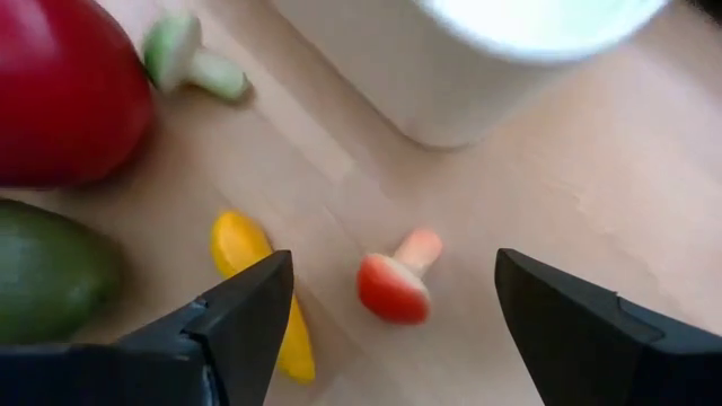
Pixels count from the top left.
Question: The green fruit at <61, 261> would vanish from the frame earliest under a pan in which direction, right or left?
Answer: right

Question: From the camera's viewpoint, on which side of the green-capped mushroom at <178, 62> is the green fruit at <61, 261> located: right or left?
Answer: left

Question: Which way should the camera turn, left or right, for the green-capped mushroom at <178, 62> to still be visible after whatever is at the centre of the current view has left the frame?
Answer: left

